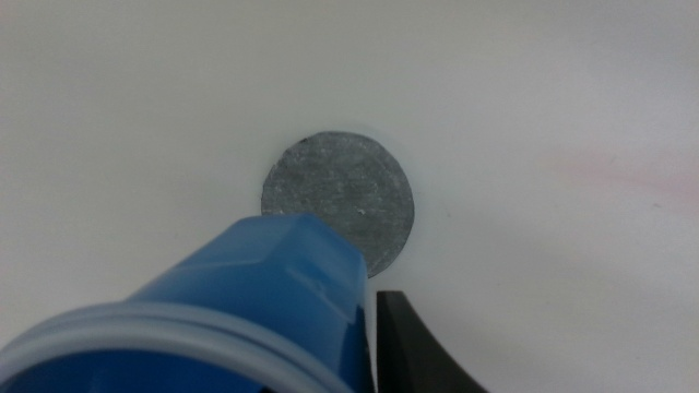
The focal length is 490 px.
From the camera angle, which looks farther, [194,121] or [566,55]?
[194,121]

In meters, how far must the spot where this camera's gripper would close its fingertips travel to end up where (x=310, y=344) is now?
0.105

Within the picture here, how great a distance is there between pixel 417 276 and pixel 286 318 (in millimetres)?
88

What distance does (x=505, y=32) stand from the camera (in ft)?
0.875

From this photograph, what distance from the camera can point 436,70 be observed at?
273 millimetres

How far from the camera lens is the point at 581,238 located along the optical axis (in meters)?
0.266

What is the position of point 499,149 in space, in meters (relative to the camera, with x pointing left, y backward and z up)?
(-0.082, -0.270, 0.026)

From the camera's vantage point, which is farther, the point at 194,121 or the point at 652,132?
the point at 194,121

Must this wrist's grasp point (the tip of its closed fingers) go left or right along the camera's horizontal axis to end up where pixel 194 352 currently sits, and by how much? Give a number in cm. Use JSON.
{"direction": "left", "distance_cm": 6.8}

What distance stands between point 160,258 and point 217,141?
0.265ft

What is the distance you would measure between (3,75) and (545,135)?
32.8cm

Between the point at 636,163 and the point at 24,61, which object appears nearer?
the point at 636,163

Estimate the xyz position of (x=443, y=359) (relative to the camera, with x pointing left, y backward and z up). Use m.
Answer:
(-0.016, -0.082, -0.027)

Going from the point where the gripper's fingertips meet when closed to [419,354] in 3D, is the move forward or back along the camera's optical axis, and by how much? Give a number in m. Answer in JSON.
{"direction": "back", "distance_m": 0.032}

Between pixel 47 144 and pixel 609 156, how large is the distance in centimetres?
32.9

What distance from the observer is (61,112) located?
306mm

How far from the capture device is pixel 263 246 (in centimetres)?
27.1

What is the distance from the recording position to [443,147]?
27.4 centimetres

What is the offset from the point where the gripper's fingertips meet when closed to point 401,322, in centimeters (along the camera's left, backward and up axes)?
(-0.4, 1.9, 0.6)

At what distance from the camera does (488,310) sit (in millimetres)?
275

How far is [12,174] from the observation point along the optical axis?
315 mm

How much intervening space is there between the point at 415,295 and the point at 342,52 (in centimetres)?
14.3

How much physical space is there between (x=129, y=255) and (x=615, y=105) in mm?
292

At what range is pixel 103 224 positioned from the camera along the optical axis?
307mm

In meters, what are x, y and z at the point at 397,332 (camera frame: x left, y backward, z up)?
(-0.009, -0.095, -0.026)
